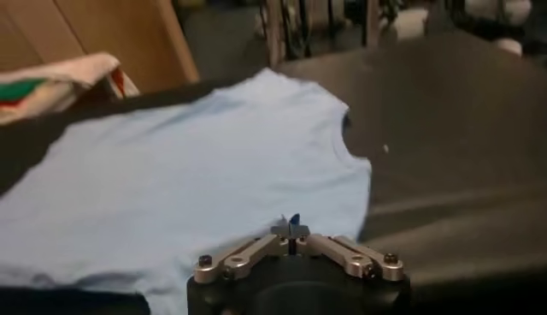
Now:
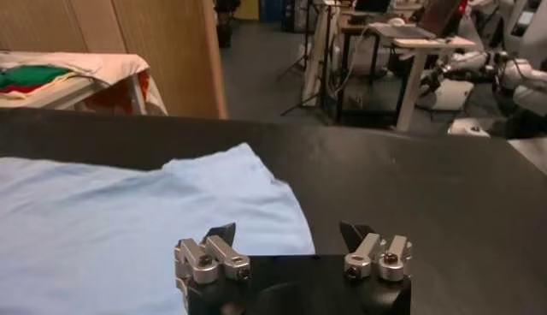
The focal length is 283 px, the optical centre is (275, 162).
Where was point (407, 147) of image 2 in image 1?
[379, 57]
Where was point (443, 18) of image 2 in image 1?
out of view
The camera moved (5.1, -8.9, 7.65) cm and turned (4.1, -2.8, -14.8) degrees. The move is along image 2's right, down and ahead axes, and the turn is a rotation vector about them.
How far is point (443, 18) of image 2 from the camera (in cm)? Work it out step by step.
Match in image 1: out of view, so can't triangulate
Depth ≈ 143.3 cm
